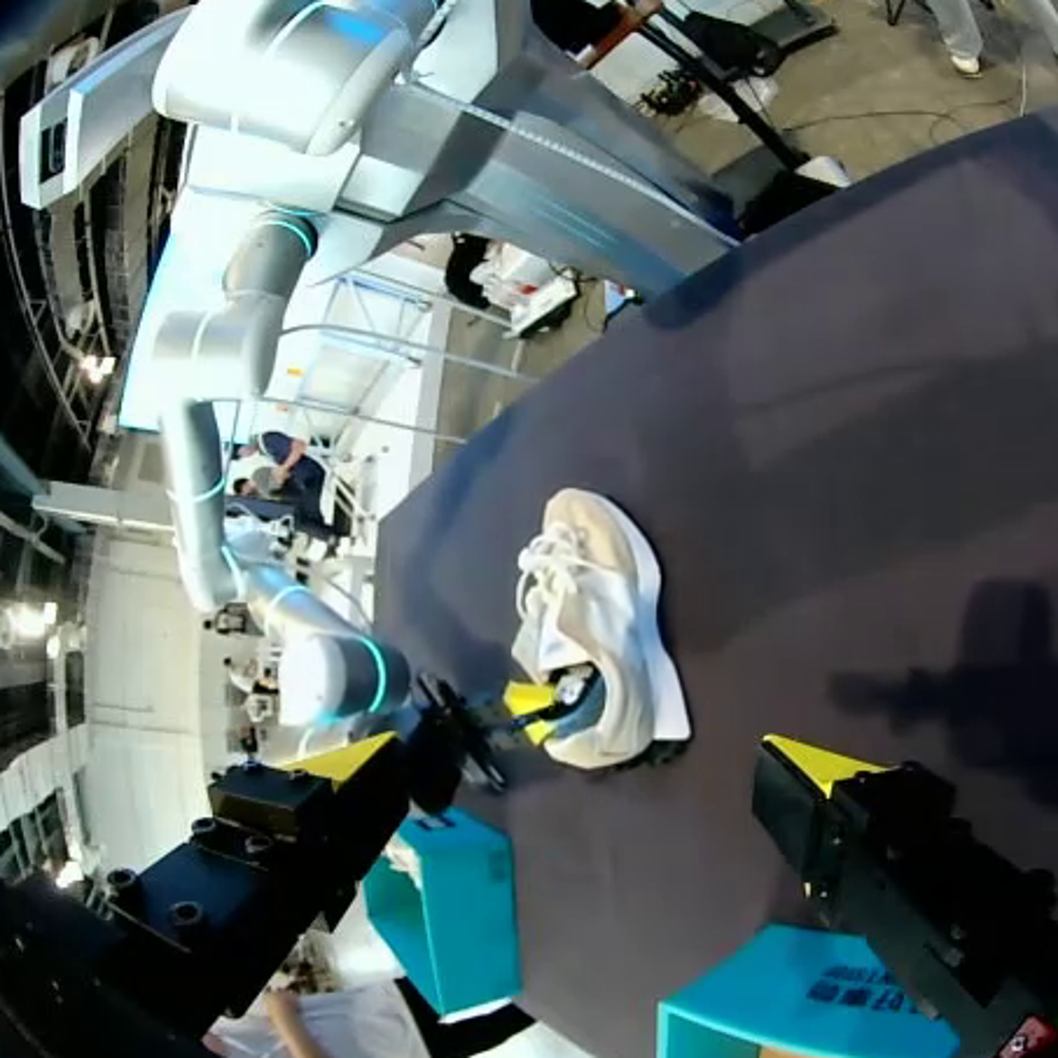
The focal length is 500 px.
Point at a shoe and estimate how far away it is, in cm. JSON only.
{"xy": [587, 620], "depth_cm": 41.6}
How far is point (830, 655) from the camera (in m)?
0.329
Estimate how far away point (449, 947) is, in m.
0.507
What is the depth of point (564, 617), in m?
0.407
